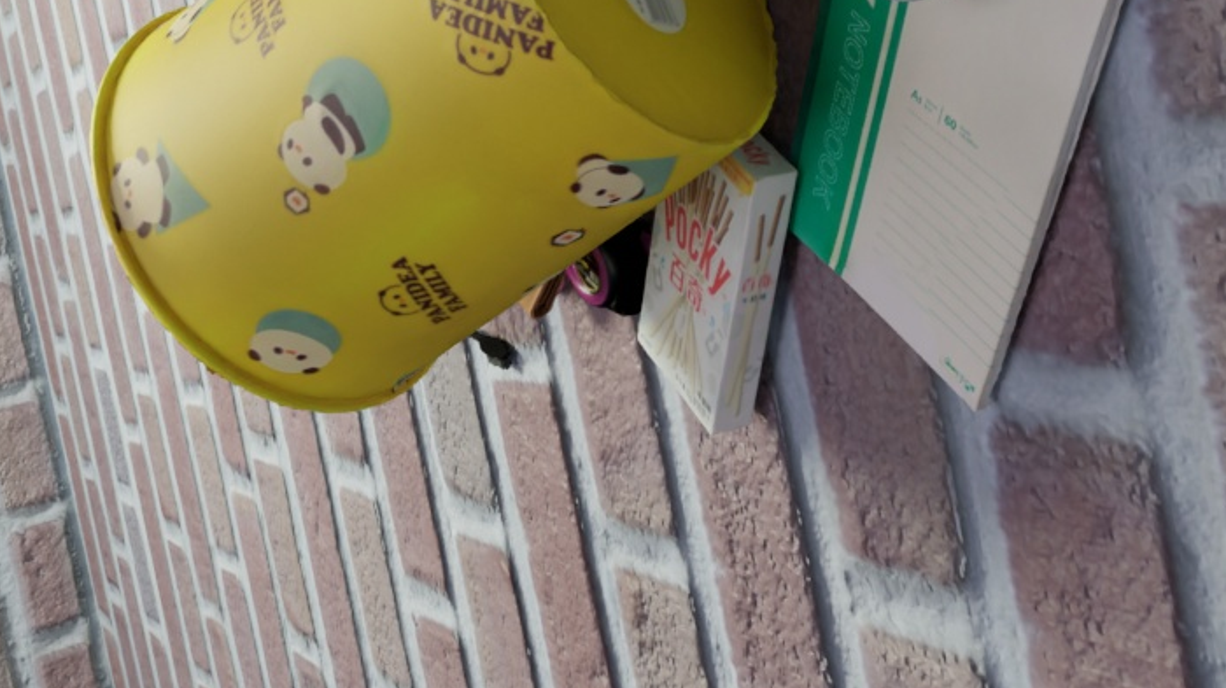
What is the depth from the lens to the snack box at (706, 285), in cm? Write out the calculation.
Opposite edges: (763, 138), (709, 433)
Physical size across the line of sight ≈ 15.0 cm
Size in the image = sqrt((763 - 709)^2 + (433 - 138)^2) = 300 px
Focal length ≈ 1610 px
Distance from the camera = focal length * physical size / size in the image = 1610 * 15.0 / 300 = 80.5 cm
